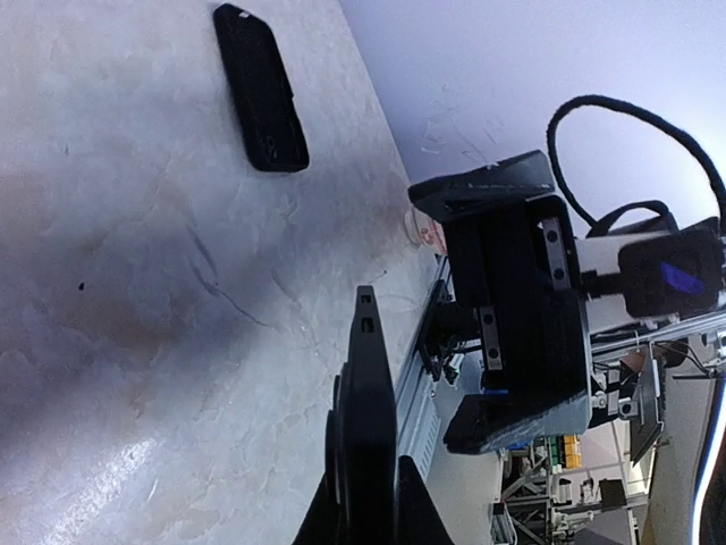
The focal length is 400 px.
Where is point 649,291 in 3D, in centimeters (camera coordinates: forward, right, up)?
(14.3, 12.4, -0.8)

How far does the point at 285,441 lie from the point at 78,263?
0.168 m

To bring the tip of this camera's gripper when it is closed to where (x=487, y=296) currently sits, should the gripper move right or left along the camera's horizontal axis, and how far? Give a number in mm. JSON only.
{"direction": "right", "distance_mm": 64}

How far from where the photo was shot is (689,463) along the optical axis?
358.8 centimetres

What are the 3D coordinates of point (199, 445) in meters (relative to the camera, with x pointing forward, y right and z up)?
(0.182, -0.085, -0.089)

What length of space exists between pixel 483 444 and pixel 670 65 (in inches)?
29.07

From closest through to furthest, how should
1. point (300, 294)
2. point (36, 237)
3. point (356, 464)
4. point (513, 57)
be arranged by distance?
1. point (356, 464)
2. point (36, 237)
3. point (300, 294)
4. point (513, 57)

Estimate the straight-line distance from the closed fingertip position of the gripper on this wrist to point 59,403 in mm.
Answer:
126

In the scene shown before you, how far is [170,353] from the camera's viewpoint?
18.3 centimetres

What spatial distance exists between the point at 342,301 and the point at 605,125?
0.564 metres

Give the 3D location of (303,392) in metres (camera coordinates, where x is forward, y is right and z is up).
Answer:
(0.276, -0.043, -0.085)

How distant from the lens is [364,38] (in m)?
0.642

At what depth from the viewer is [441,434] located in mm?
516

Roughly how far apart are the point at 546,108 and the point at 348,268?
0.483 metres

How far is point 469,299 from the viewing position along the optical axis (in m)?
0.210

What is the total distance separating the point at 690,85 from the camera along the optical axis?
1.594 feet

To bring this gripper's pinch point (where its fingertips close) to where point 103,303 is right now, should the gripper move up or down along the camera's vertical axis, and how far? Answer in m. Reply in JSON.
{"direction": "up", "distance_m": 0.037}

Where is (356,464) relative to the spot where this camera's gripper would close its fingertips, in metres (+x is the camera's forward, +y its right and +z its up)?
(-0.031, -0.003, 0.018)

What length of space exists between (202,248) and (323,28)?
40.5cm

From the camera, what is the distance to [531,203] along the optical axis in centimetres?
19.7

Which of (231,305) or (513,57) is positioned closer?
(231,305)

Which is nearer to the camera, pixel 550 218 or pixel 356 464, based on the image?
pixel 356 464

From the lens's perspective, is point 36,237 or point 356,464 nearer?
point 356,464

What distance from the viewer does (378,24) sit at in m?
0.625

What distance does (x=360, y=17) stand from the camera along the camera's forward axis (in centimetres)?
62.6

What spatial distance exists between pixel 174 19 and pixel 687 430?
6014 millimetres

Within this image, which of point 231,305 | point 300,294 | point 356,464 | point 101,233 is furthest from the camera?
point 300,294
